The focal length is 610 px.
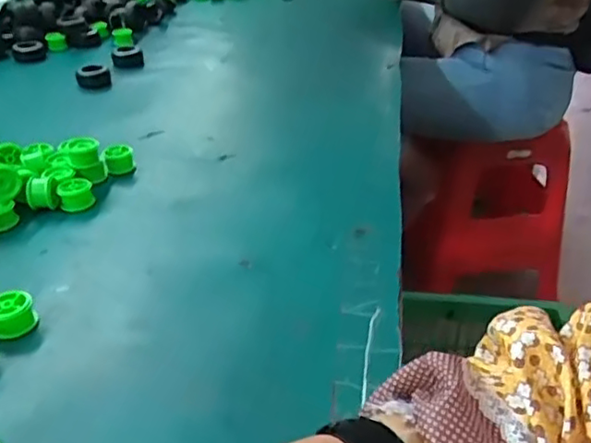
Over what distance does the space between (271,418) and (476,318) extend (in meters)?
0.639

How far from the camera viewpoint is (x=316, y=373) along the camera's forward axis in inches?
17.54

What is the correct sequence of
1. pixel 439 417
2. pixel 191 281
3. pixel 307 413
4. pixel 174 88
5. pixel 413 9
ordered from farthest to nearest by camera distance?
pixel 413 9 > pixel 174 88 > pixel 191 281 > pixel 307 413 > pixel 439 417

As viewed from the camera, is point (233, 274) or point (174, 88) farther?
point (174, 88)

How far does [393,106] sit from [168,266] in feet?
1.545

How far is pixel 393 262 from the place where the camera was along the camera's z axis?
535mm

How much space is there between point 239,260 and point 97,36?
0.756 metres

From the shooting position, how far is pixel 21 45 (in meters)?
1.069

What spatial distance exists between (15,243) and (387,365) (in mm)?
381

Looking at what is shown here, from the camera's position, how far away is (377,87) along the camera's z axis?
93.8 cm

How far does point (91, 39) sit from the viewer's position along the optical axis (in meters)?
1.129

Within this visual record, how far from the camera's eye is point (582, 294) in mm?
1777

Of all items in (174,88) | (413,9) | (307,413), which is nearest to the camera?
(307,413)

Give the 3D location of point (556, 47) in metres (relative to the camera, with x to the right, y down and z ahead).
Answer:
(0.550, -0.368, 1.262)

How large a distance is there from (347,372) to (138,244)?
0.250 m

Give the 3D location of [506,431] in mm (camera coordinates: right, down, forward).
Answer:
(91, 91, 259)

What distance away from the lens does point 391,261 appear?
53.4 cm

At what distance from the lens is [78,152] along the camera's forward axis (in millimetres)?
670

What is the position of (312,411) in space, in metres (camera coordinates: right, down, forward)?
(0.012, 0.131, 0.423)

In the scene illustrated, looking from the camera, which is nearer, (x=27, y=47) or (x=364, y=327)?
(x=364, y=327)

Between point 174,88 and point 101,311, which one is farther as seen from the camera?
point 174,88

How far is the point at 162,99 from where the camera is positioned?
3.481 ft

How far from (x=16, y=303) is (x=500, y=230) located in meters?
1.305
